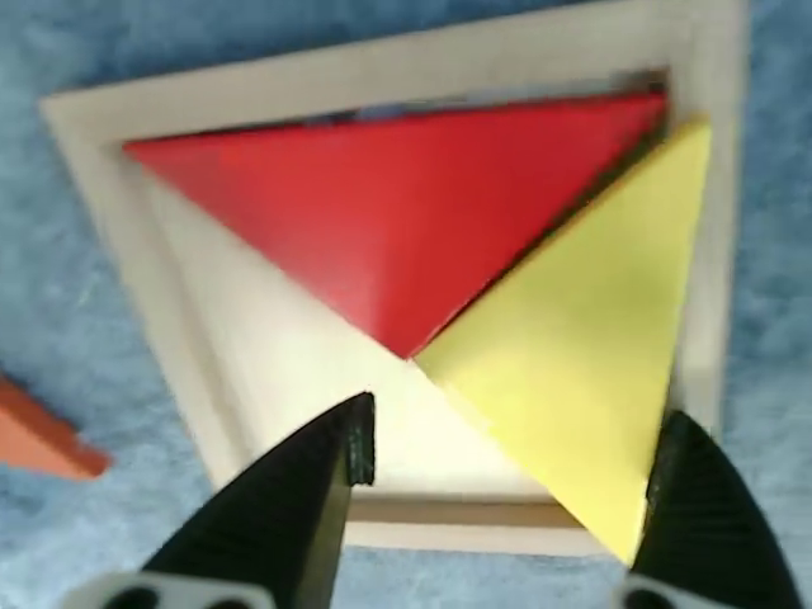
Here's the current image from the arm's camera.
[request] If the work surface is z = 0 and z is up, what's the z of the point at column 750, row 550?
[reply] Its height is 4.8 cm.
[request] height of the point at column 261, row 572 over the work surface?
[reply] Its height is 6.1 cm.
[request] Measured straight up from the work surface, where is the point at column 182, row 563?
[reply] Its height is 6.3 cm.
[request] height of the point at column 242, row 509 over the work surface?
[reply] Its height is 5.1 cm.
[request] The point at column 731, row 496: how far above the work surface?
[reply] It's 3.6 cm up.
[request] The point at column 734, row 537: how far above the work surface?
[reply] Its height is 4.5 cm.
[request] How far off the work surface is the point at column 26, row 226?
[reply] It's 0.0 cm up.
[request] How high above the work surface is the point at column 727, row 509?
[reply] It's 3.9 cm up.
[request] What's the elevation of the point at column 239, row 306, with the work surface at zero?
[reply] It's 0.0 cm up.
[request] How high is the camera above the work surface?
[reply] The camera is at 10.7 cm.
